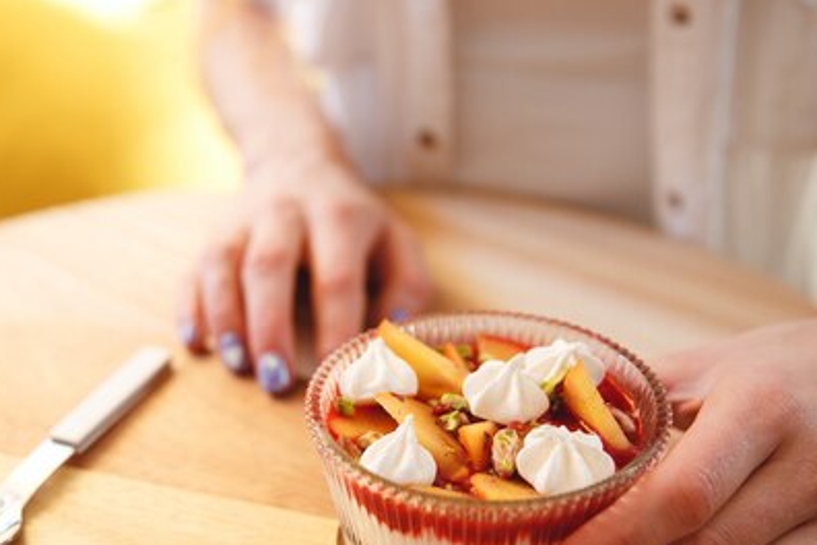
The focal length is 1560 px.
Of the pair the ribbed glass bowl seen at (467,531) and the metal spoon seen at (29,473), the one farther out is the metal spoon.
Seen from the camera, the peach slice seen at (430,436) lies at a depth of 18.1 inches.
From the look of it, the dessert in glass seen at (475,453) is 18.0 inches from the camera.
Relative to the camera, the spot at (657,339) sits at a depth of 24.0 inches.
In the real scene, the dessert in glass seen at (475,453) and the metal spoon seen at (29,473) are separated by 6.2 inches, point to point.
Measured from the camera, the closer of the spot at (413,541) and the spot at (207,292) is the spot at (413,541).
Between the peach slice seen at (430,436) and the spot at (413,541), the distance is 1.3 inches.
